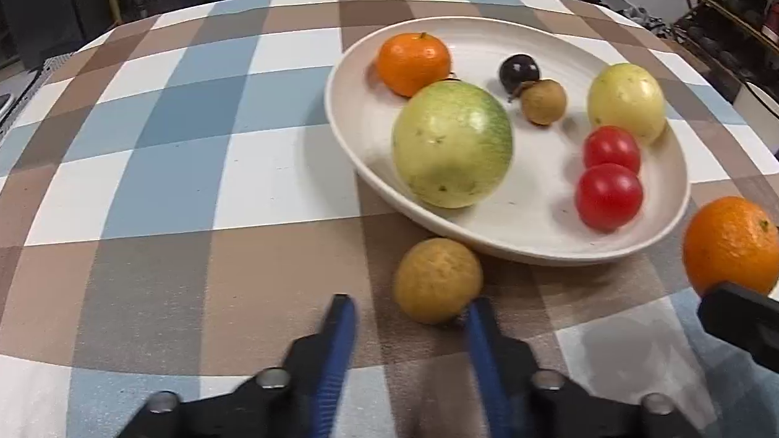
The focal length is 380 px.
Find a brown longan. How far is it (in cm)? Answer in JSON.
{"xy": [437, 279], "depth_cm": 13.5}
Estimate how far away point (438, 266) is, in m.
0.137
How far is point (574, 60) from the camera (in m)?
0.276
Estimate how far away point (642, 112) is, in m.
0.195
